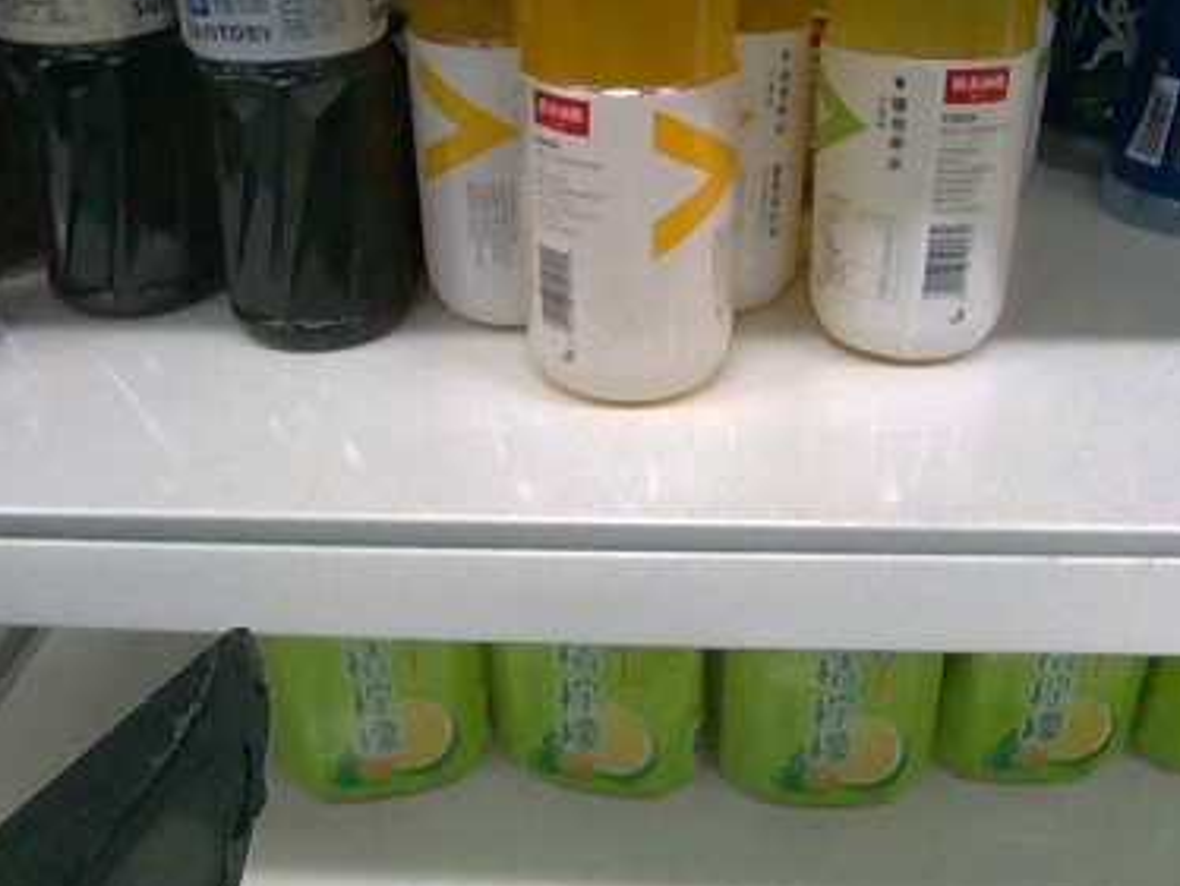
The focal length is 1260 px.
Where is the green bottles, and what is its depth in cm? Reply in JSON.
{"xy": [818, 711], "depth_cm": 55.0}
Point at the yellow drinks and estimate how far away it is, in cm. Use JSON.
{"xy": [629, 67], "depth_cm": 33.8}
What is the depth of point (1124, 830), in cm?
57.2
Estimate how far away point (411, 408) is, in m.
0.396
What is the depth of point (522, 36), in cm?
35.3
